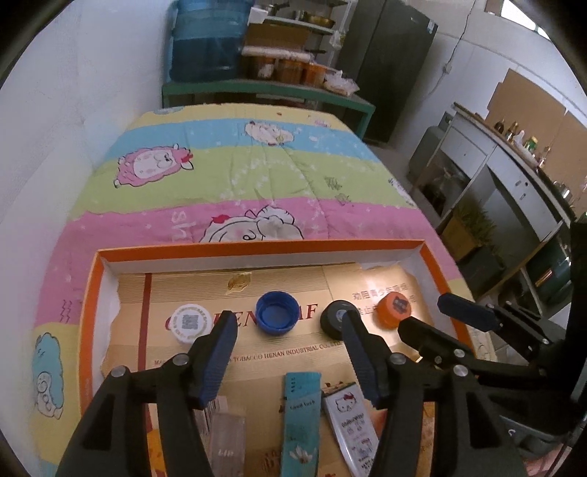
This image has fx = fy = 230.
<question>Going left to right through the image, is the orange cap near (394, 307) the first of the orange cap near (394, 307) and the blue cap near (278, 308) you would count?</question>
<answer>No</answer>
<question>If the camera panned right, would the orange cap near (394, 307)'s distance from the centre of the view grow?</question>
<answer>No</answer>
